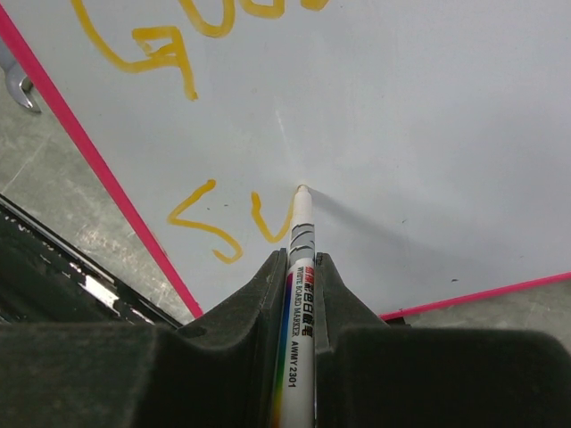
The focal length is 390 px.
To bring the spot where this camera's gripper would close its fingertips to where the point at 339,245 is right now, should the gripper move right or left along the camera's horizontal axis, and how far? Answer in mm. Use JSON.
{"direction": "right", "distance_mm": 23}

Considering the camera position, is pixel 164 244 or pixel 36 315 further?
pixel 36 315

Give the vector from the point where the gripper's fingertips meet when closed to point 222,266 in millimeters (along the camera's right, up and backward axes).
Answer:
(-40, -11, -66)

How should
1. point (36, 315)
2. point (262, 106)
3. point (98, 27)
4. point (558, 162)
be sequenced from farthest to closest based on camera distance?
point (36, 315) → point (558, 162) → point (262, 106) → point (98, 27)

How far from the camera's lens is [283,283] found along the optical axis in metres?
0.114

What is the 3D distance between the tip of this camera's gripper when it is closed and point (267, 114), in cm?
6.1

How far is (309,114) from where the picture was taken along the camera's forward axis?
160 mm

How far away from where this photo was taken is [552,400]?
0.094 feet

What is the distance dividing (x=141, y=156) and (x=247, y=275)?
0.292ft

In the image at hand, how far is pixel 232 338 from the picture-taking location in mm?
69

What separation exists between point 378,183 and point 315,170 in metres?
0.032

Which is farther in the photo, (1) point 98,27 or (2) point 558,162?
(2) point 558,162

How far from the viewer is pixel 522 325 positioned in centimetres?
26.5

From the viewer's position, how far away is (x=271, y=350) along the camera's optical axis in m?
0.093

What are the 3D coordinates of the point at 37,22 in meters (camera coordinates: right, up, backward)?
(-0.081, 0.063, -0.133)

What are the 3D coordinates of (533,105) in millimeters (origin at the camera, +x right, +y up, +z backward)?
(110, 48, -162)

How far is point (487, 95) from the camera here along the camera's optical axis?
0.158 meters

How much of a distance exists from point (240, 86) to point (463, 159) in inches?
4.27

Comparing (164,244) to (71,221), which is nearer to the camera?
(164,244)

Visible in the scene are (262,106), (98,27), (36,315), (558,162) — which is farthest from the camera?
(36,315)

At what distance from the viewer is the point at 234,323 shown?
0.262ft

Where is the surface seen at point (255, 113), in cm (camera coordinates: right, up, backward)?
(-1.2, 4.1, -15.8)

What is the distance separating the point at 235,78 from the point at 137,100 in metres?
0.039

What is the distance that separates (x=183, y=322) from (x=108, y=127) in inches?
7.01

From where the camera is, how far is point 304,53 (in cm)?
14.4

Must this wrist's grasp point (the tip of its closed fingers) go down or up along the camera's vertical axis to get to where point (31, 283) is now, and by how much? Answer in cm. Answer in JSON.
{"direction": "down", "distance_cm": 3.5}

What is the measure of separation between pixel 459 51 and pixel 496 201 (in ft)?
0.293
